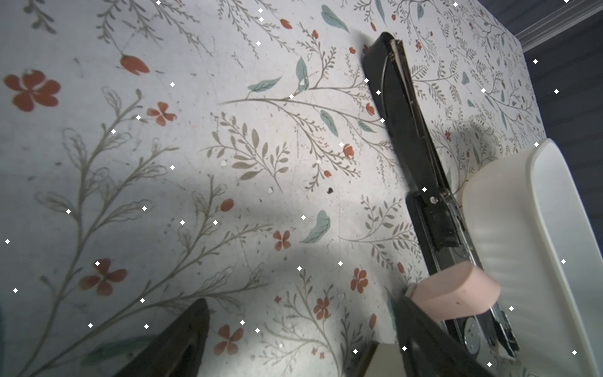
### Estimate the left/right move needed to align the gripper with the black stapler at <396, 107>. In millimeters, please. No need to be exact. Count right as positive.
87

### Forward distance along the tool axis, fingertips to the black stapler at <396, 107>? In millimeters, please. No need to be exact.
137

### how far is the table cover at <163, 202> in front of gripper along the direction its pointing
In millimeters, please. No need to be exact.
31

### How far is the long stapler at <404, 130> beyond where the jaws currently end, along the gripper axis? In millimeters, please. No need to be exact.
128

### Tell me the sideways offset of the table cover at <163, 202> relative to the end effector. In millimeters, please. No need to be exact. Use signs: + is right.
-68

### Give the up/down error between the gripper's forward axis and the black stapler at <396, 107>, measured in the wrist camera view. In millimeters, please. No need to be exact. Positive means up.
63

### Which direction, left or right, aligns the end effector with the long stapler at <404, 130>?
right

